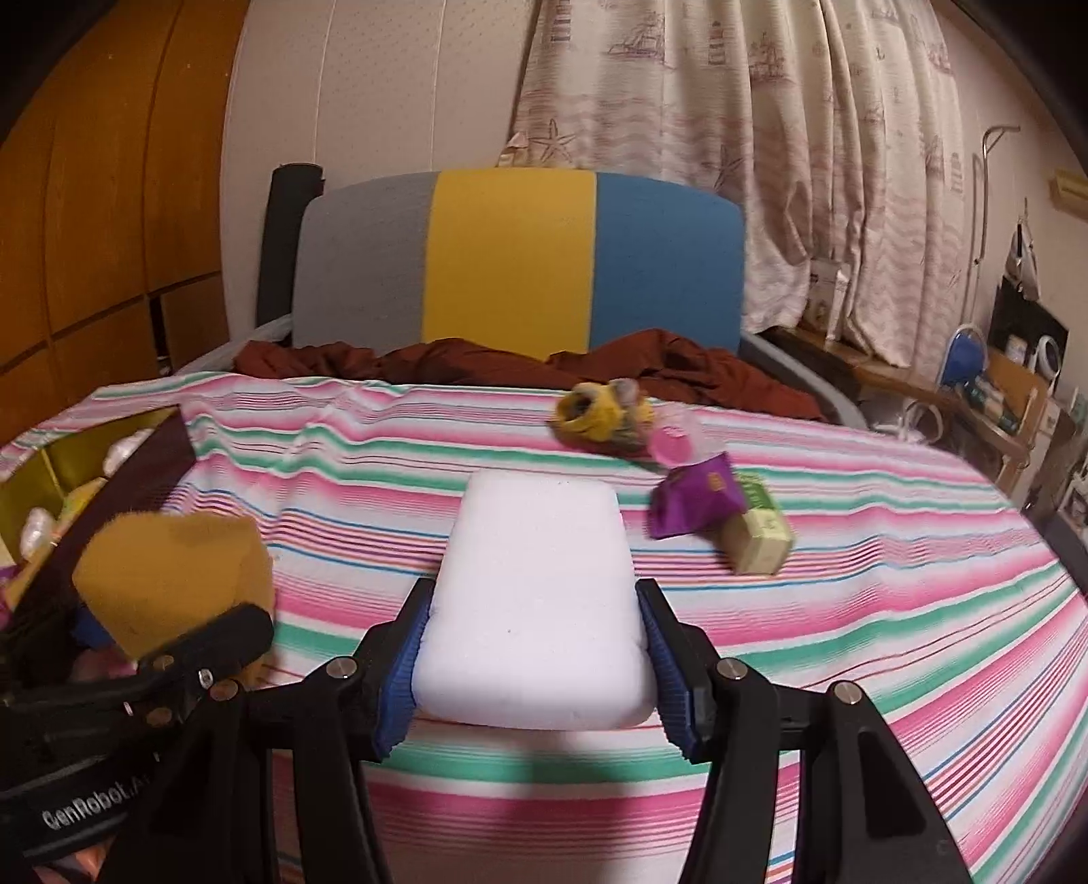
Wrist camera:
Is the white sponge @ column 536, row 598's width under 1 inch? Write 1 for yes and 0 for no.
0
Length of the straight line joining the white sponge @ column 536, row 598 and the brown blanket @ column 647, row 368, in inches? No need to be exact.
Straight line: 20 inches.
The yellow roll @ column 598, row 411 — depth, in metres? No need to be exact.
Its depth is about 0.30 metres.
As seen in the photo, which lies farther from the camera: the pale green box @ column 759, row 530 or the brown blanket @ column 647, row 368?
The brown blanket is farther.
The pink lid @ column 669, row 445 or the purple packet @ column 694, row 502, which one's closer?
The purple packet is closer to the camera.
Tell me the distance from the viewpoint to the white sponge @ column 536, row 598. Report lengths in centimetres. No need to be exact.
It's roughly 10 centimetres from the lens.
